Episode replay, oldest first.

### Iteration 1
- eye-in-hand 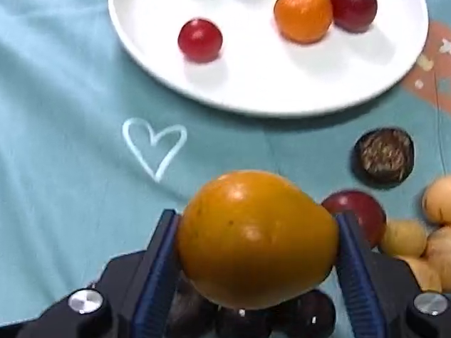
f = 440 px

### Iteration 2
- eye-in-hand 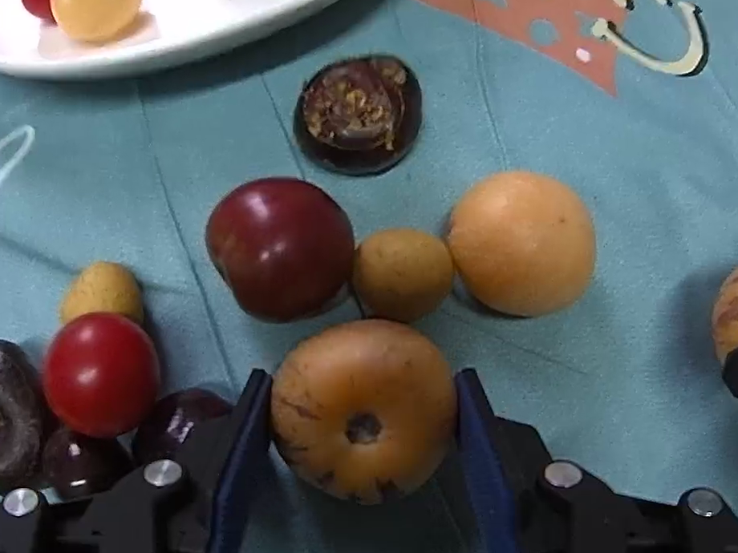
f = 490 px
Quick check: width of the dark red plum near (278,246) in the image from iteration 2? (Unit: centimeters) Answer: The span of the dark red plum near (278,246) in the image from iteration 2 from edge to edge is 3.6 cm.
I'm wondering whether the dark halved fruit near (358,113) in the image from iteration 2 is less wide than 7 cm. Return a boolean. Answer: True
